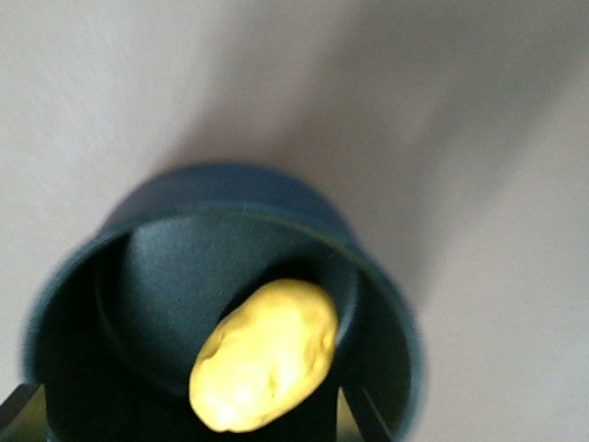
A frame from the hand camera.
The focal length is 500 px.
Along the approach axis only, how far from the fingertips to the potato at [264, 353]? No need to be exact. Don't use digits. Answer: seven centimetres
Need to know: does aligning with the potato at [264, 353] require a leftward move of the jaws? Answer: no
